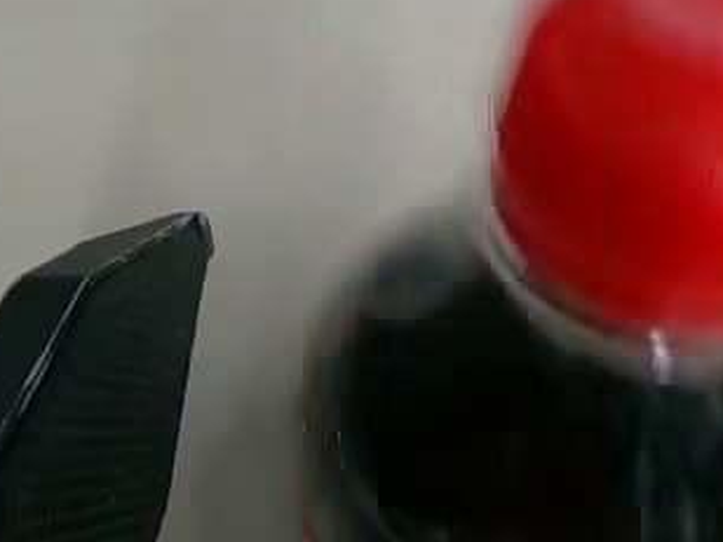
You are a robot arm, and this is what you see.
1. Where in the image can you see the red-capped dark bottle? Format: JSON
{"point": [644, 310]}
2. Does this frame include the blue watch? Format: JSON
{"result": false}
